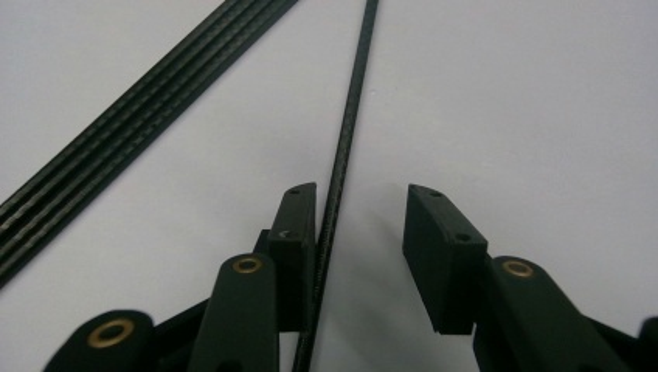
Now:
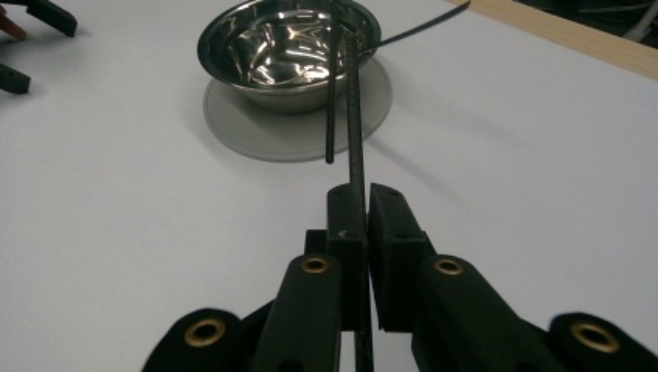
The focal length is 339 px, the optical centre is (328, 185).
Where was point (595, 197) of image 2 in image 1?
out of view
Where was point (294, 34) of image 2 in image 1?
out of view
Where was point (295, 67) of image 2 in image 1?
out of view
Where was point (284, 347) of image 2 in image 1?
on the gripper
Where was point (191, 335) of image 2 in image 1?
on the gripper
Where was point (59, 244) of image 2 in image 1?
out of view
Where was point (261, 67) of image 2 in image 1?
out of view
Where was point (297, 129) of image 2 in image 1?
out of view
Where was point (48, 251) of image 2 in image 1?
out of view
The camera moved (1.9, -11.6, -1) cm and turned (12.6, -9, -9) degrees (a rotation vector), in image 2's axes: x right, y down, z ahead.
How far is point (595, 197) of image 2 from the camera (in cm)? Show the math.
Same point in image 1: out of view, so can't triangulate
Depth ≈ 21.9 cm
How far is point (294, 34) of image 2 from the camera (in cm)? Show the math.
Same point in image 1: out of view, so can't triangulate
Depth ≈ 30.0 cm
